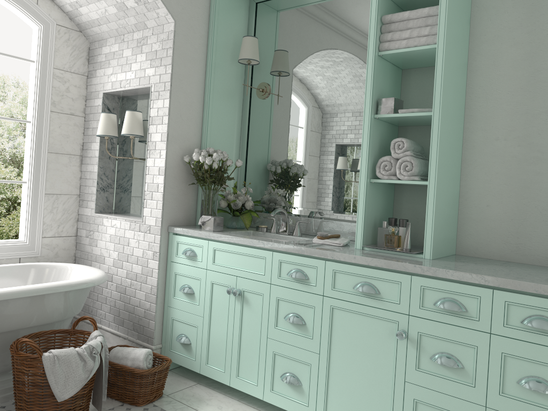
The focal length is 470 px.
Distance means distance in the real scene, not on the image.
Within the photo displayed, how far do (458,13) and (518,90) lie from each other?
593 mm

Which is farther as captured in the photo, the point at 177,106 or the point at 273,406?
the point at 177,106

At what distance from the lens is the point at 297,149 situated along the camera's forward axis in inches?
153

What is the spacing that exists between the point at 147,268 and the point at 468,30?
2891mm

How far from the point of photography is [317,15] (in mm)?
3833

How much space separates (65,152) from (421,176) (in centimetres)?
314

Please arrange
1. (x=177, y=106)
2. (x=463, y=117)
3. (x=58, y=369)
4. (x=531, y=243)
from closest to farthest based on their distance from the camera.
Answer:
(x=58, y=369), (x=531, y=243), (x=463, y=117), (x=177, y=106)

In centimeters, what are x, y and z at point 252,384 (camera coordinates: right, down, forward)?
(-14, 132, 315)

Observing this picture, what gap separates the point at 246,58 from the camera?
389 cm

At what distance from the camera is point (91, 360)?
271cm

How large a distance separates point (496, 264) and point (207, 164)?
2077mm

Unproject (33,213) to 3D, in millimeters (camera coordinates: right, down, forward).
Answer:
(-2080, 245, 4110)

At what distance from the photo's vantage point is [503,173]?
293cm

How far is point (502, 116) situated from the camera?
2.95 meters

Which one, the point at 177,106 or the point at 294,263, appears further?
the point at 177,106

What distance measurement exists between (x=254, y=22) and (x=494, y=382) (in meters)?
3.34

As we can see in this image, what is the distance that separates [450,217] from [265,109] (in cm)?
187

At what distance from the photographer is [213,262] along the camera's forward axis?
135 inches

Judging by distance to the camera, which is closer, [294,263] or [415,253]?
[415,253]

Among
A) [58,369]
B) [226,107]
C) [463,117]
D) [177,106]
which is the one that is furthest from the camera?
[226,107]

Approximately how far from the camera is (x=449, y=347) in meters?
2.39

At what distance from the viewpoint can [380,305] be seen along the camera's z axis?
8.60ft

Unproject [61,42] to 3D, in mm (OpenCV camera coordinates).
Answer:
(-1896, -1275, 4227)
